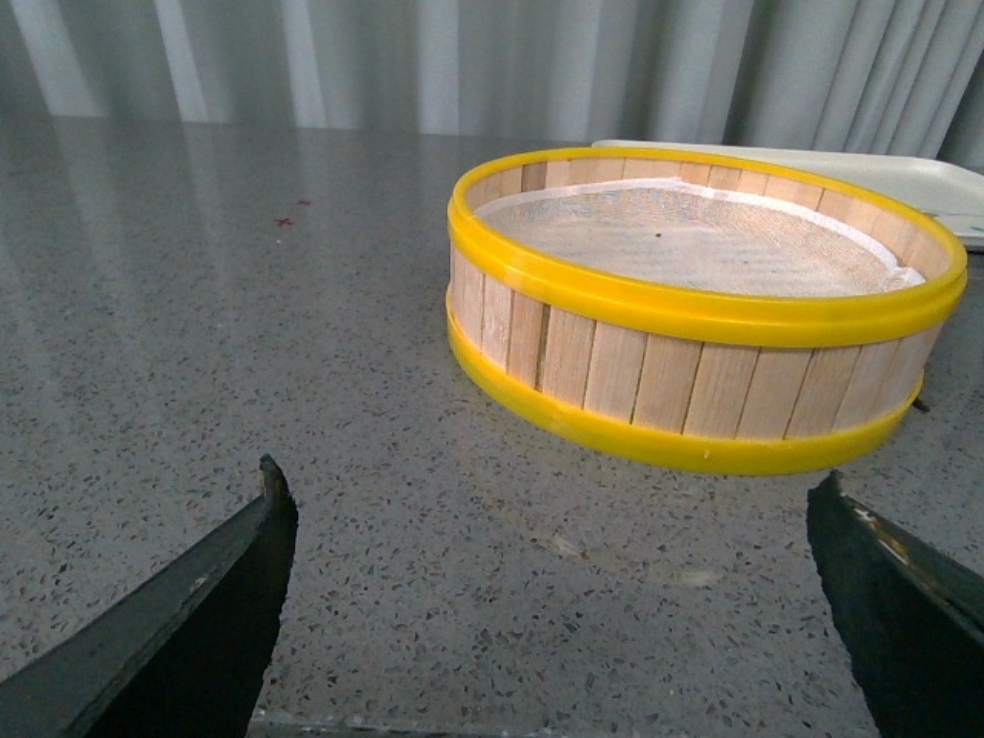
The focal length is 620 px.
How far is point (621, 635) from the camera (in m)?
0.16
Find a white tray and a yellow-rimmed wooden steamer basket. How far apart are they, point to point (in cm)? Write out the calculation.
White tray: pixel (944, 191), depth ≈ 61.1 cm
Yellow-rimmed wooden steamer basket: pixel (668, 375), depth ≈ 20.1 cm
Offset in the image plane ≈ 43.9 cm
Depth offset = 61.1 - 20.1 = 41.0 cm
Straight-line distance = sqrt(offset in the image plane^2 + depth offset^2) = sqrt(43.9^2 + 41.0^2) = 60.1 cm
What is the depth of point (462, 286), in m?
0.25
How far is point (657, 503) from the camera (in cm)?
20.4
